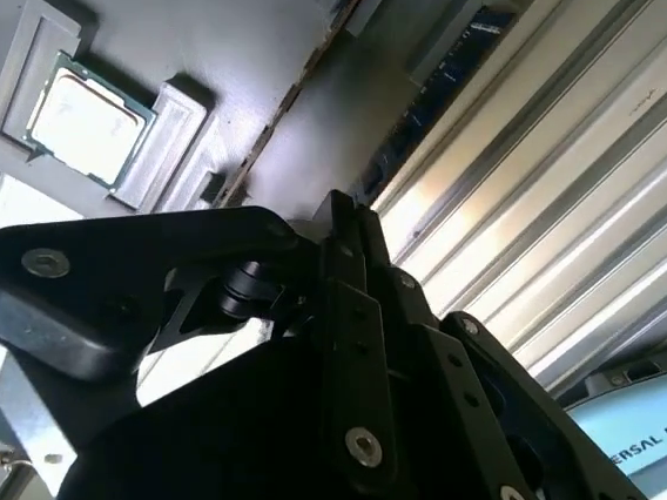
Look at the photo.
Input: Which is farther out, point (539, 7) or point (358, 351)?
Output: point (539, 7)
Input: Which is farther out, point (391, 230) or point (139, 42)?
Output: point (391, 230)
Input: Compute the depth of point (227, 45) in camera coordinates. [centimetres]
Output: 16.0
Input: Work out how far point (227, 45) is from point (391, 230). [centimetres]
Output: 10.0
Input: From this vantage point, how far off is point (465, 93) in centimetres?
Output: 17.4
